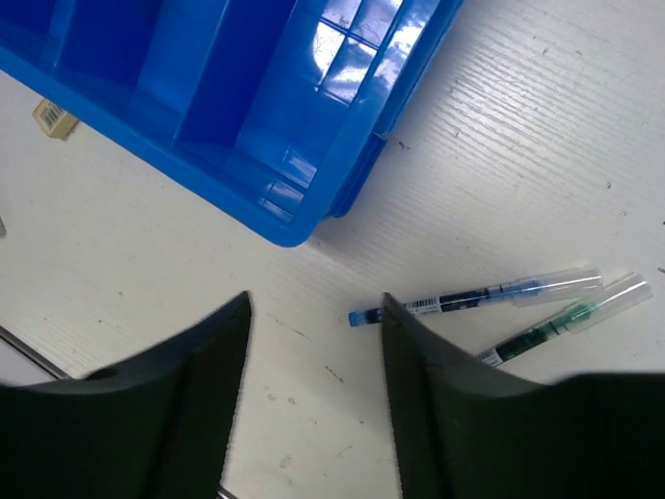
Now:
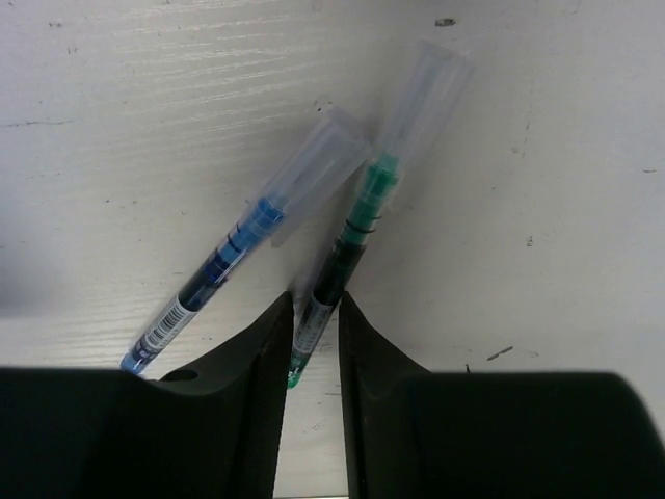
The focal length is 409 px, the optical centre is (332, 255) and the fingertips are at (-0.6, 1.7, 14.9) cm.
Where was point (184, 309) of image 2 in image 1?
[439, 303]
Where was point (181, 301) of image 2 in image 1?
[440, 299]
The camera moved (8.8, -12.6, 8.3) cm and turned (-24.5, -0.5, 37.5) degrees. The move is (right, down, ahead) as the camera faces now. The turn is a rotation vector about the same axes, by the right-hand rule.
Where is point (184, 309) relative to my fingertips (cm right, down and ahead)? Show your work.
Same point in image 1: (439, 303)
Lens distortion: small
With the camera's turn undone = (439, 303) rotated by (24.5, 0.5, -37.5) degrees = (400, 51)
Parallax in y = 51 − 309 = -258 px
Pixels from centre = 51 − 255 = -204 px
Depth = (focal length × move down − pixels from centre × move ahead) ÷ parallax = (409 × (-12.6) − (-204) × 8.3) ÷ (-258) = (-5153.4 − (-1693.2)) ÷ (-258) = -3460.2 ÷ (-258) = 13.4 cm
Right of the camera = (x − centre x) × depth ÷ focal length = (184 − 332) × 13.4 ÷ 409 = -4.8 cm
Down from the camera = (y − centre y) × depth ÷ focal length = (309 − 255) × 13.4 ÷ 409 = 1.8 cm
Offset = (right, down, depth) − fingertips = (-4.8, 1.8, 13.4) − (-0.6, 1.7, 14.9) = (-4.2, 0.1, -1.5) cm
Between the fingers? maybe
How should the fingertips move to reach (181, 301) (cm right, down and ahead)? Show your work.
Same point in image 1: (440, 299)
Lens distortion: small
With the camera's turn undone = (440, 299) rotated by (24.5, 0.5, -37.5) degrees = (398, 47)
Parallax in y = 47 − 301 = -254 px
Pixels from centre = 47 − 255 = -208 px
Depth = (focal length × move down − pixels from centre × move ahead) ÷ parallax = (409 × (-12.6) − (-208) × 8.3) ÷ (-254) = (-5153.4 − (-1726.4)) ÷ (-254) = -3427 ÷ (-254) = 13.5 cm
Right of the camera = (x − centre x) × depth ÷ focal length = (181 − 332) × 13.5 ÷ 409 = -5.0 cm
Down from the camera = (y − centre y) × depth ÷ focal length = (301 − 255) × 13.5 ÷ 409 = 1.5 cm
Offset = (right, down, depth) − fingertips = (-5.0, 1.5, 13.5) − (-0.6, 1.7, 14.9) = (-4.4, -0.2, -1.4) cm
Between the fingers? maybe
